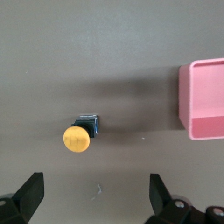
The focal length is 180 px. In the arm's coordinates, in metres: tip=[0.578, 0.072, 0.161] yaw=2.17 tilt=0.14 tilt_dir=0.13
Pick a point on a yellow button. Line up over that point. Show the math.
Yellow button: at (76, 139)
Spot straight below the gripper: (109, 123)
Offset right in the picture ~ -0.041 m
Offset up in the picture ~ 0.002 m
Picture right, in the arm's axes = (cos(yaw), sin(yaw)) = (cos(2.17), sin(2.17)) = (-0.564, 0.826)
Picture up, in the arm's axes = (-sin(yaw), cos(yaw)) = (-0.826, -0.564)
Move = offset right * picture right + offset up * picture up = -0.041 * (-0.564, 0.826) + 0.002 * (-0.826, -0.564) = (0.021, -0.035) m
Target = tip + move = (0.578, 0.072) + (0.021, -0.035) = (0.599, 0.037) m
Distance to move = sqrt(0.021**2 + (-0.035)**2) = 0.041 m
Lined up before moving (within 0.02 m)? 0.041 >= 0.02, so no
